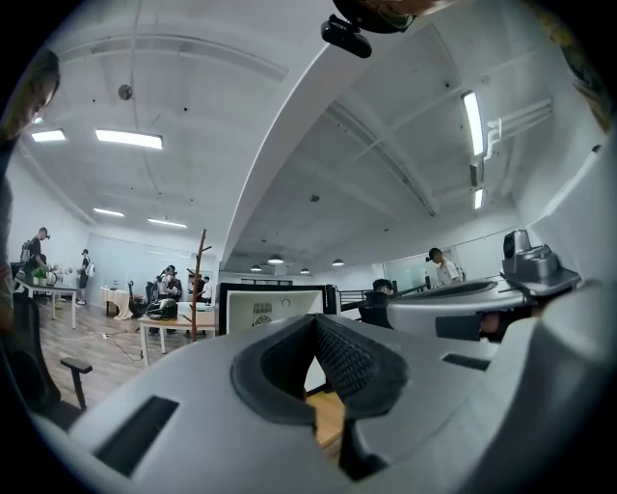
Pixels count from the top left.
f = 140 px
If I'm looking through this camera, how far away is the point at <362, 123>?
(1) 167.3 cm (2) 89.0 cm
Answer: (1)
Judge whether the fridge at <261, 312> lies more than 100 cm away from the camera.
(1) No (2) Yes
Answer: (1)
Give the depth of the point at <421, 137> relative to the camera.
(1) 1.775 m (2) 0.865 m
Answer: (1)
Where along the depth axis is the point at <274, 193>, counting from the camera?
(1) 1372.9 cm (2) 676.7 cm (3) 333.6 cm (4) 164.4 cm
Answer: (3)
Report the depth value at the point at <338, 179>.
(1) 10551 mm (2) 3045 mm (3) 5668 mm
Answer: (2)
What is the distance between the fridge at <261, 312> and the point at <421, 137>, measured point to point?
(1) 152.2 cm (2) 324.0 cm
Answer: (2)
